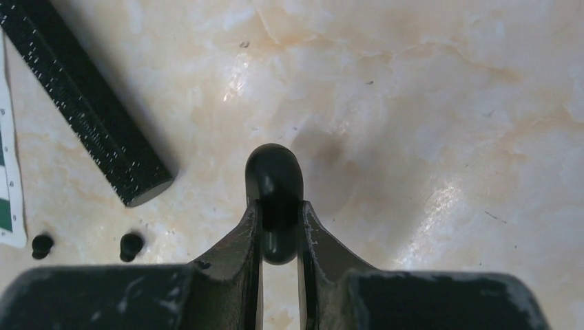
Checking: how far is the spot at x=110, y=130 from my camera right now? Measure in cm. Answer: 20.9 centimetres
From this vantage point, how far off is the spot at x=96, y=174? Measure in cm. Answer: 26.6 centimetres
From where the camera stands, is the spot at x=426, y=278 or the spot at x=558, y=304 closer? Answer: the spot at x=426, y=278
Give me the depth of the spot at x=74, y=147. Measure in cm. Answer: 27.1 centimetres
For this image, determine the depth of the spot at x=36, y=35. Measure in cm. Answer: 21.0 centimetres
Please tell me the depth of the spot at x=534, y=76 as seen from the camera. Measure in cm. Answer: 15.0 centimetres
